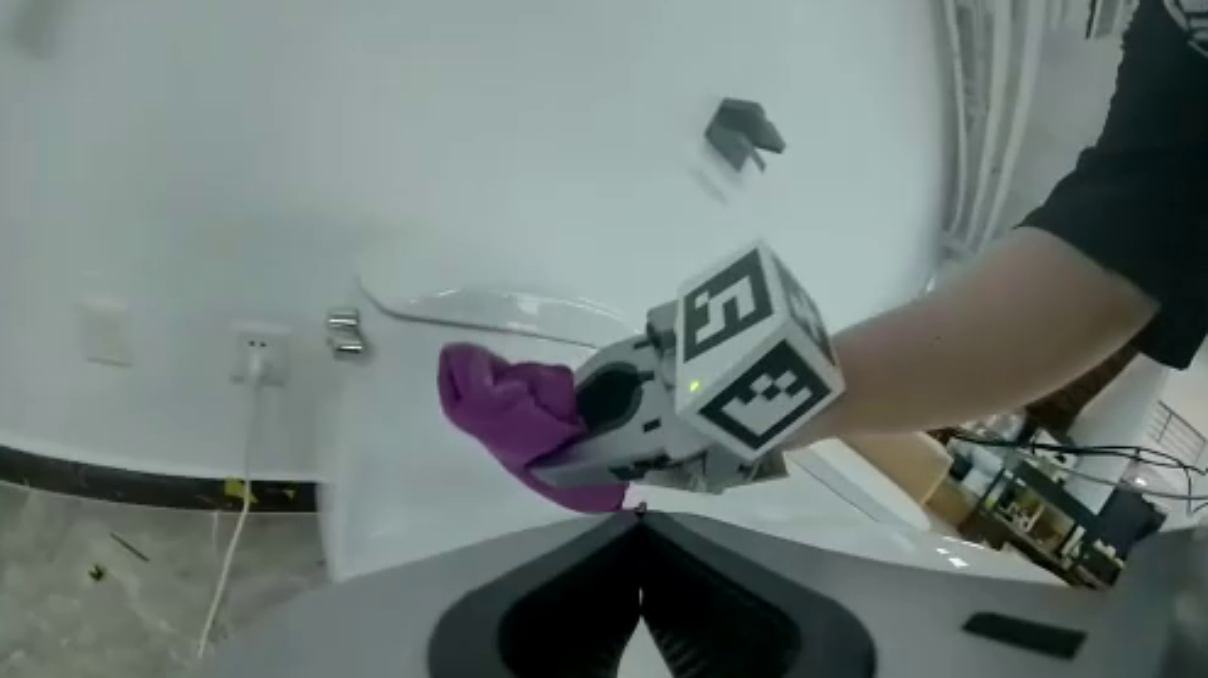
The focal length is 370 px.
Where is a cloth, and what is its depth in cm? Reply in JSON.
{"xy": [518, 408], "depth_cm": 20.0}
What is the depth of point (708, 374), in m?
0.164
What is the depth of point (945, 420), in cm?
17.5
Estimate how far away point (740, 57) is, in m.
0.678
